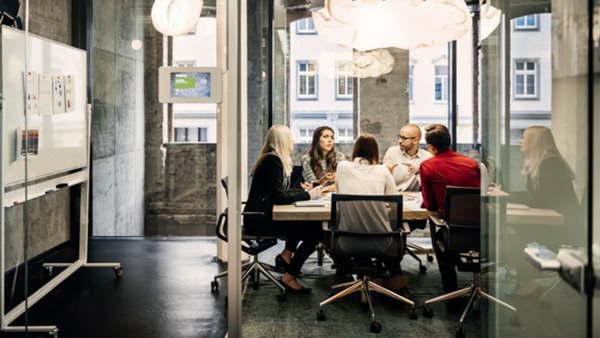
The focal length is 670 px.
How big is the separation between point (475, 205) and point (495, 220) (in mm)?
2041

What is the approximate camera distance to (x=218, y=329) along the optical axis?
4312mm

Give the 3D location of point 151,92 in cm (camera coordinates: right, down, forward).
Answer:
(-157, -81, 709)

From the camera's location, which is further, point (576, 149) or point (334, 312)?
point (334, 312)

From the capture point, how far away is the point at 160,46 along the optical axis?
7066 millimetres

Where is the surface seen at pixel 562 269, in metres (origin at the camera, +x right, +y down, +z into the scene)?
(0.56, 0.21, 1.42)

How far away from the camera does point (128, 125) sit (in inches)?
280

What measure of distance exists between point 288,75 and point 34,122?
4976mm

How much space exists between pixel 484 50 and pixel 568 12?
0.92 meters

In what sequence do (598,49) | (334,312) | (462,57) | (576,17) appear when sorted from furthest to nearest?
(462,57) → (334,312) → (576,17) → (598,49)

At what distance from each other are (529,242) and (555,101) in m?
0.46

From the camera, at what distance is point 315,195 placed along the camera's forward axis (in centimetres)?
570

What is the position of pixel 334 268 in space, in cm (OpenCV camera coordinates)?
(31, 90, 604)

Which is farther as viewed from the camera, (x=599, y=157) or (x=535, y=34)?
(x=535, y=34)

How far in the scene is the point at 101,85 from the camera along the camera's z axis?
23.2 feet

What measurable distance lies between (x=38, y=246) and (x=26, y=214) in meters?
1.05

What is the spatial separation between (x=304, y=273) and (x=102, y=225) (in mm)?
2503

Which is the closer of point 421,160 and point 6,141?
point 6,141

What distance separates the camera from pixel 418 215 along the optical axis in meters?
5.09

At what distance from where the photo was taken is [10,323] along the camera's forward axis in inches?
140

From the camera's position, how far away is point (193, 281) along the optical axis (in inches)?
220

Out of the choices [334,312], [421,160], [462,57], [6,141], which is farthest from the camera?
[462,57]

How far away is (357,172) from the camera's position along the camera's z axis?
493 cm
